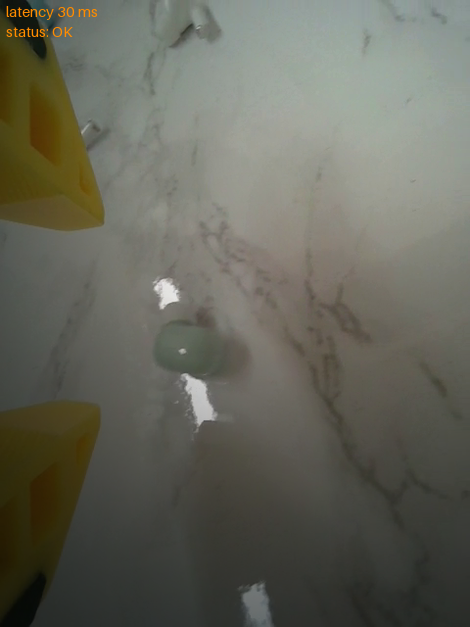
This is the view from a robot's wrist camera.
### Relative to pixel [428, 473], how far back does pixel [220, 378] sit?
3.1 cm more distance.

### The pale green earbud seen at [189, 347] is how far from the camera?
Roughly 10.8 cm from the viewpoint.

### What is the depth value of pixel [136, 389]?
Maybe 12.8 cm.

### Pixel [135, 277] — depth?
It's 14.4 cm away.

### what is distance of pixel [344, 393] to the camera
The depth is 9.7 cm.

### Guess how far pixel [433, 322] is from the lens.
About 9.3 cm from the camera.

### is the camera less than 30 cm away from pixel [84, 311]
Yep.

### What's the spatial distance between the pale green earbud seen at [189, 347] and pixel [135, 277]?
Somewhere around 5.0 cm.

